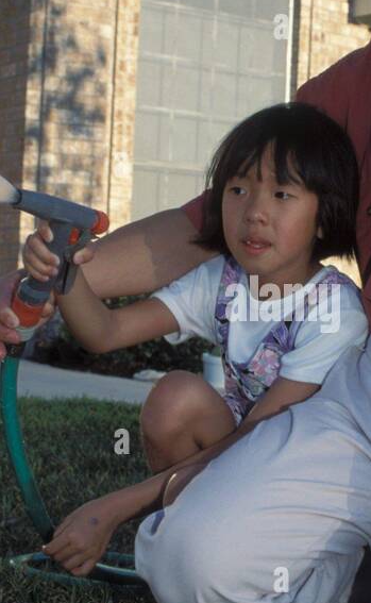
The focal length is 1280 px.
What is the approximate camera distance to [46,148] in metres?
9.45

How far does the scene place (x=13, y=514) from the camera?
380 centimetres

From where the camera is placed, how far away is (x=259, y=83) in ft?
37.9

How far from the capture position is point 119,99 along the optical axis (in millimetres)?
10625

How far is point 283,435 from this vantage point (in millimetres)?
2577

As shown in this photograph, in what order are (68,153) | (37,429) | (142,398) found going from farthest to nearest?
(68,153) > (142,398) > (37,429)

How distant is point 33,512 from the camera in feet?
9.82

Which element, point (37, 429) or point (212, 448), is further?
point (37, 429)

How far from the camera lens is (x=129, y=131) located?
1068cm

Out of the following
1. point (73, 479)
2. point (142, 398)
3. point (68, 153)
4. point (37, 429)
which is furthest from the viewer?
point (68, 153)

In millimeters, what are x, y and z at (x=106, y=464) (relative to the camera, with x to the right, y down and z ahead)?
(-290, 603, 4761)

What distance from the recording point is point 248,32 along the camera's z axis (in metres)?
11.4

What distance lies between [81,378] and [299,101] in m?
5.22

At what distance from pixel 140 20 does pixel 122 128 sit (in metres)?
0.94

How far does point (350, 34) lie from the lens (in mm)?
11717

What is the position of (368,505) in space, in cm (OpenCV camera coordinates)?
(37, 41, 254)

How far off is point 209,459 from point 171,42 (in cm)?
854

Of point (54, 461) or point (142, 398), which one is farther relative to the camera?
point (142, 398)

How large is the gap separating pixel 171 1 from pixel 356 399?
8.81 meters

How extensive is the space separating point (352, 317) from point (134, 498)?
0.63 m

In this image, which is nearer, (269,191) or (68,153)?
(269,191)

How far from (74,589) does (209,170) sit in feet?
3.40

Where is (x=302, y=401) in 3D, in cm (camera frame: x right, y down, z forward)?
(26, 22, 279)
